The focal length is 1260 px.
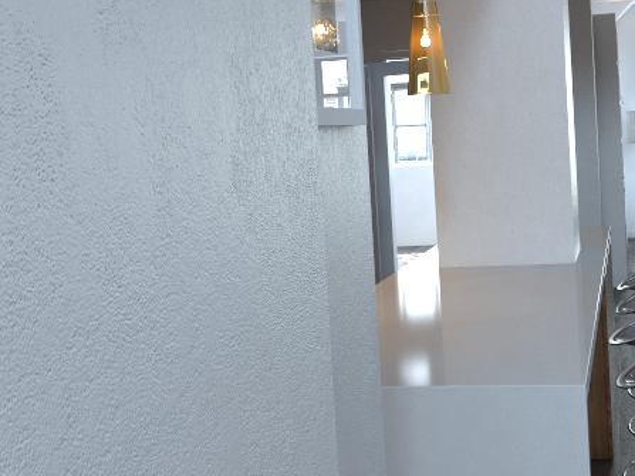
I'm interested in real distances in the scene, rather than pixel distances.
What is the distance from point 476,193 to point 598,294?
1.23 meters

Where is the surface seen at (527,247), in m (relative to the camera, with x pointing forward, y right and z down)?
(5.57, 0.93, 0.04)

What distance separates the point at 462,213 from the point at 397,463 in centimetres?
267

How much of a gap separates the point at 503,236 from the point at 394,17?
4300 millimetres

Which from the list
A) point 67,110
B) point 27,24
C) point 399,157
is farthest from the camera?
point 399,157

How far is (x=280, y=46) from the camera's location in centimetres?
93

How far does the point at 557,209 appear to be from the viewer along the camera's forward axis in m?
5.52

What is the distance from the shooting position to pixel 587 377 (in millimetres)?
3081

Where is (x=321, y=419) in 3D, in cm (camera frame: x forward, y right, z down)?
(100, 0, 14)

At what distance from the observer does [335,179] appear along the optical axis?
1.53m

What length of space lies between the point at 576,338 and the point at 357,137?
2.09 m

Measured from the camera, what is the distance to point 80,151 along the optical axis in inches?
22.8

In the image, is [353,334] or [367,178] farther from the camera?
[367,178]

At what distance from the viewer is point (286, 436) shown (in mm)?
901

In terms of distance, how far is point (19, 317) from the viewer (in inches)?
20.3

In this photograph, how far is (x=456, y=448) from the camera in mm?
3039

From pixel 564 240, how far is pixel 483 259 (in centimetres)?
36

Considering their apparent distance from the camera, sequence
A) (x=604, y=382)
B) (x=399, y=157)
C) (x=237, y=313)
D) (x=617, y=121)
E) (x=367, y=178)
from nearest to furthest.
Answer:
1. (x=237, y=313)
2. (x=367, y=178)
3. (x=604, y=382)
4. (x=617, y=121)
5. (x=399, y=157)

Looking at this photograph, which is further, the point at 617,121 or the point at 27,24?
the point at 617,121

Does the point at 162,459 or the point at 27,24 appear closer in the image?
the point at 27,24

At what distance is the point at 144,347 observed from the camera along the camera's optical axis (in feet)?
2.12

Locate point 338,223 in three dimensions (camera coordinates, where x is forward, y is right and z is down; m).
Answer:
(1.54, 0.03, -0.02)

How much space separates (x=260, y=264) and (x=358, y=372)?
778 millimetres
